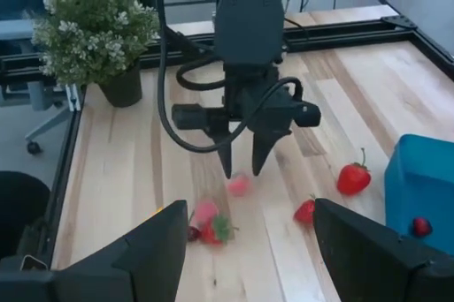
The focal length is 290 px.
Prompt: Would an arrow drawn from the gripper pointing toward the red strawberry located at <353, 181> aim to the left or right?
Response: right

Prompt: Someone who gets it wrong says the red strawberry located at <353, 181> is on which side of the gripper in the camera view, left or right?
Response: left

